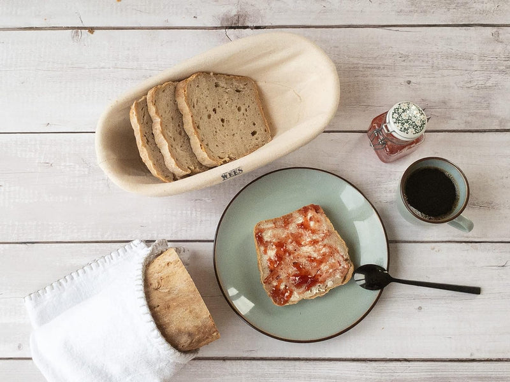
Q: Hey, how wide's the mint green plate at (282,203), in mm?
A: Approx. 212 millimeters
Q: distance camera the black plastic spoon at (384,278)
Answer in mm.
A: Approx. 719 millimeters
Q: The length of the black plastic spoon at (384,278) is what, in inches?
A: Approx. 6.0 inches
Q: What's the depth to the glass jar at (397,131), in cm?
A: Approx. 68.8 centimeters
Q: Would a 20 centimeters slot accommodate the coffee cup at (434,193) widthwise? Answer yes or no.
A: Yes
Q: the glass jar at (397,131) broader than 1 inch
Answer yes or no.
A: Yes
